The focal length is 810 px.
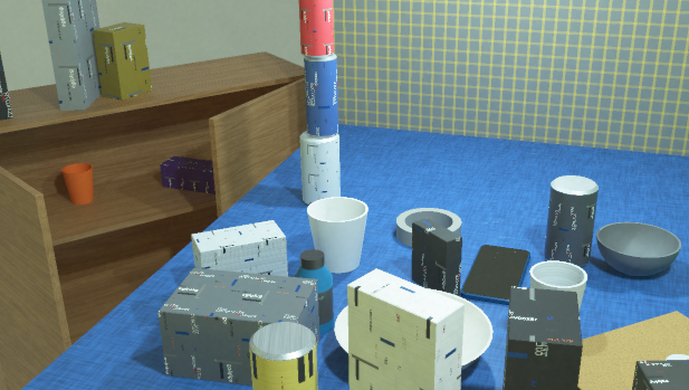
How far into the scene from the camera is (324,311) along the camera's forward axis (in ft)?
3.321

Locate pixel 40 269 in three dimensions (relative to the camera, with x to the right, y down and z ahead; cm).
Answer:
(-54.8, 13.5, 146.8)

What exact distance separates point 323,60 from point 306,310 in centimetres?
49.9

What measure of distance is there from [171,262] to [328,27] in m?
0.436

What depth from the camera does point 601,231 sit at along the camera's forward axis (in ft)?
3.881

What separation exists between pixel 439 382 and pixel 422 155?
93.7 cm

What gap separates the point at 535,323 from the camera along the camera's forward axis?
0.743 metres

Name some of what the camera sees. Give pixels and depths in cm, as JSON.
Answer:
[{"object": "box", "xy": [242, 249], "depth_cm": 108.8}, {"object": "can", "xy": [285, 387], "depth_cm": 78.3}]

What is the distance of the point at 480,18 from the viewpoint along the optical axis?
161.5 cm

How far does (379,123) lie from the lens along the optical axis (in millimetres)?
1773

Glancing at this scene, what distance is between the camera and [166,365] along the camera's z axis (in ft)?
3.094

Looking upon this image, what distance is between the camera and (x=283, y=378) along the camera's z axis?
77.8 centimetres

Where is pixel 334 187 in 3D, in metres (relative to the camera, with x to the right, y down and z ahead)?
(-0.017, -0.013, 1.380)

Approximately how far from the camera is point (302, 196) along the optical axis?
1435 mm
